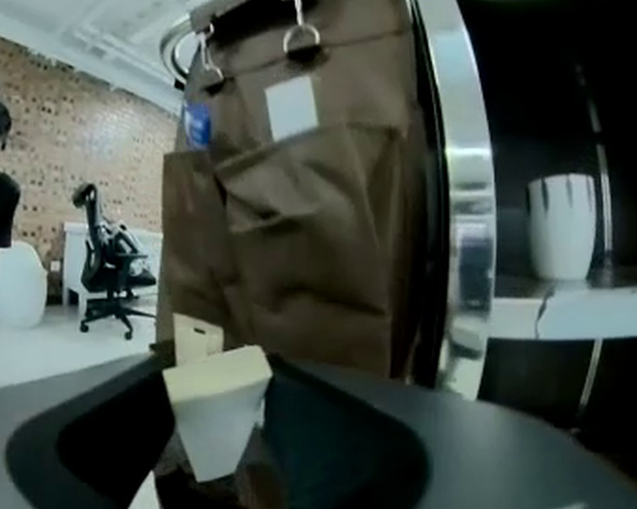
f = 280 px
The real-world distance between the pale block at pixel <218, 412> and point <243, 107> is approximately 24.5 centimeters.
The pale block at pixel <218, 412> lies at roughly 8.9 centimeters from the camera.
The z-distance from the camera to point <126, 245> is 189.3 centimeters.
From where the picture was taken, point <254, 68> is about 22.5 centimeters away.
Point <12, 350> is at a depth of 108.5 centimeters.
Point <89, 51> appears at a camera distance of 182.6 centimeters.
